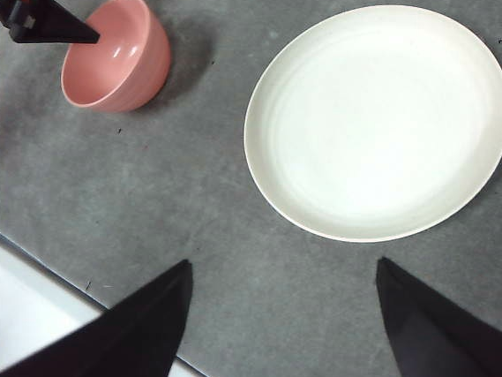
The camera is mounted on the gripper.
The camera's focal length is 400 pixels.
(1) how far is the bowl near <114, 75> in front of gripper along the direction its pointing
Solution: 330 mm
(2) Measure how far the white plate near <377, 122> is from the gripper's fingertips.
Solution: 227 mm
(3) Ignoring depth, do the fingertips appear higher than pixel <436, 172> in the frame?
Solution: no
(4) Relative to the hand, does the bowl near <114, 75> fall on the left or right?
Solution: left
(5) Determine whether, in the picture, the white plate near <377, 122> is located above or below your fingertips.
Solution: above
